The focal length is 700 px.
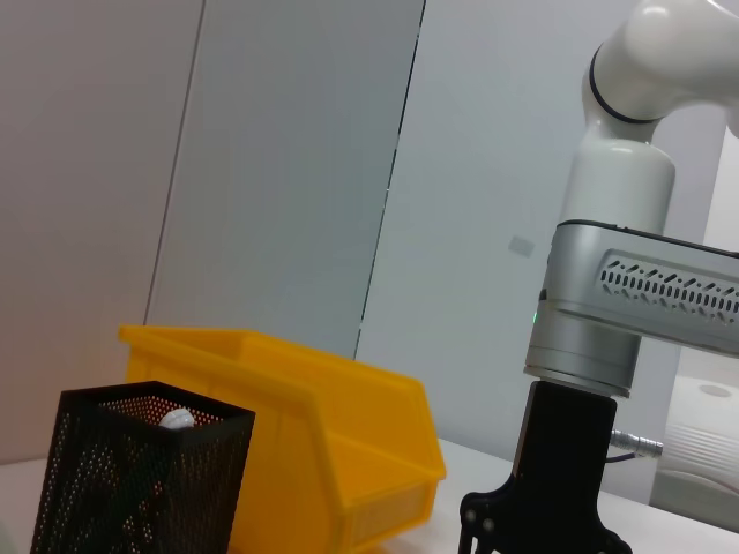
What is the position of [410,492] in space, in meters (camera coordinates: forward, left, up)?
(0.484, -0.033, -0.146)

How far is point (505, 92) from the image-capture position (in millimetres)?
930

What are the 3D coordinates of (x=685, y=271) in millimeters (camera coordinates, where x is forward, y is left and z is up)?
(384, -175, 4)

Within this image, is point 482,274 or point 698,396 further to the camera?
point 698,396

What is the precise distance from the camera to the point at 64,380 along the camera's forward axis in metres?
0.57

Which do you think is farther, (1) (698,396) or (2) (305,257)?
(1) (698,396)

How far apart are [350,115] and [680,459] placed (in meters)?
2.31

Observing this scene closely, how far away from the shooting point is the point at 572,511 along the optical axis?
15.30 inches

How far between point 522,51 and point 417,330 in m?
0.39

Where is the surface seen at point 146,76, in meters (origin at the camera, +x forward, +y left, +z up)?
(0.589, 0.179, 0.169)

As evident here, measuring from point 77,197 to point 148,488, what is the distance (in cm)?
30.2

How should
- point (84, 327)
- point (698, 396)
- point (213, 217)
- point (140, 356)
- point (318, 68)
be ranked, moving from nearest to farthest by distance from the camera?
point (140, 356)
point (84, 327)
point (213, 217)
point (318, 68)
point (698, 396)

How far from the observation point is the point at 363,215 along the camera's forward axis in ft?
3.08

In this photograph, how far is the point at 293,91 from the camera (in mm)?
763

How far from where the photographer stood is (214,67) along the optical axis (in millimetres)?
654

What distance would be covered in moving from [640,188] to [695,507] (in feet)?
7.44

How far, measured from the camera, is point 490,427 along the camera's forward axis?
909 millimetres

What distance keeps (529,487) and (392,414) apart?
0.528ft

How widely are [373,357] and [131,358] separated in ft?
1.63

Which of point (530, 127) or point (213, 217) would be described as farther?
point (530, 127)

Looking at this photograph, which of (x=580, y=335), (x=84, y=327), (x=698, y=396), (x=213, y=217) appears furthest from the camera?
(x=698, y=396)

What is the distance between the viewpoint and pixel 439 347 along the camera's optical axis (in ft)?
3.09

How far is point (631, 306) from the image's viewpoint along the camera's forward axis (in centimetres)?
38.8
